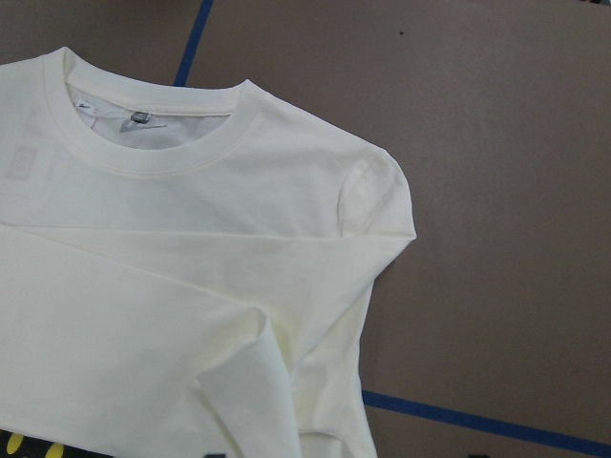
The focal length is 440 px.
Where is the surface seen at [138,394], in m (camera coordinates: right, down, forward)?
(-0.122, 0.122, 0.322)

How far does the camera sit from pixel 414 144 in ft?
1.258

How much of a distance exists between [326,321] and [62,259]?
21.4 centimetres

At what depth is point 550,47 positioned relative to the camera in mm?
411

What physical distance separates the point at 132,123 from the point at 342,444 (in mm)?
309

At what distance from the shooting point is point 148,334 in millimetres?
335

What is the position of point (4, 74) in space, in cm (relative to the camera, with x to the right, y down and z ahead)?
(-27.0, -13.6, 39.2)

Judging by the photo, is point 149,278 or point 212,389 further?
point 149,278

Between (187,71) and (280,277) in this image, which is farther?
(187,71)

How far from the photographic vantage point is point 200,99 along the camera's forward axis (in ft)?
1.273

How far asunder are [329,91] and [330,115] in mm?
25

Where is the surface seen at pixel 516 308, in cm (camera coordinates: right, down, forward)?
(16.6, 6.4, 34.8)

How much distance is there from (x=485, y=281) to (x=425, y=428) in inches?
4.83

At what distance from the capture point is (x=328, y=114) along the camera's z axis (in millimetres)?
390

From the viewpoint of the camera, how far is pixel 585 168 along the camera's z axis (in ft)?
1.247

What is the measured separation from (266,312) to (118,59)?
10.45 inches

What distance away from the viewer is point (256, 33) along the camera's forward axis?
0.409m

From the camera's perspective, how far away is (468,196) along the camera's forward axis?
372mm

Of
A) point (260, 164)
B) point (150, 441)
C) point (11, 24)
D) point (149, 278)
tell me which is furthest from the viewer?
point (11, 24)

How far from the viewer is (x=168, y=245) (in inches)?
13.95

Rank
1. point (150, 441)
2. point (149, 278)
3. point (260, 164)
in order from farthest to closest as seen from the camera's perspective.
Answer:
point (260, 164) > point (149, 278) > point (150, 441)

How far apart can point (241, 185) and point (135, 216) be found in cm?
8.9

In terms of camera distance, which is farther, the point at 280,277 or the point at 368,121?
the point at 368,121
